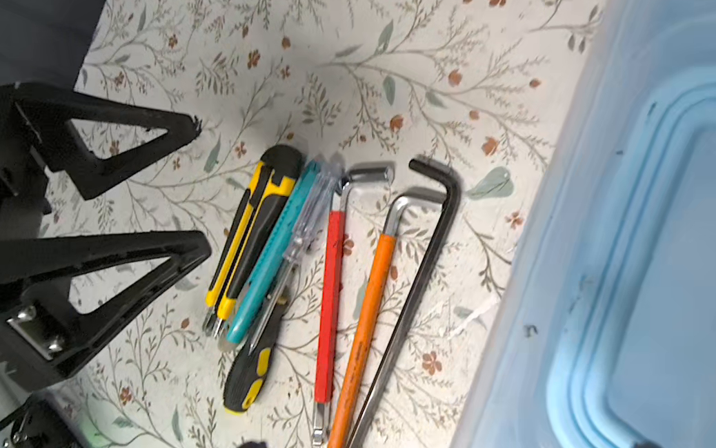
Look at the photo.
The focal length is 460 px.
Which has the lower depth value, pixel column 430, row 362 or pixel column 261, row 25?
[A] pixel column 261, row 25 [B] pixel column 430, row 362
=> [B] pixel column 430, row 362
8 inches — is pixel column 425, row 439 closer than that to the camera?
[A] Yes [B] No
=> [B] No
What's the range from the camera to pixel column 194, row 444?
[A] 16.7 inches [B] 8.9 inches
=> [A] 16.7 inches
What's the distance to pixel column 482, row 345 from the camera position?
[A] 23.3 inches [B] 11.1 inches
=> [B] 11.1 inches
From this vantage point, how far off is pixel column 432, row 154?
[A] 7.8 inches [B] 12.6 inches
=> [B] 12.6 inches
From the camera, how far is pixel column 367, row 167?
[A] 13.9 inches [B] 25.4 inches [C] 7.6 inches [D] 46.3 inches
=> [A] 13.9 inches
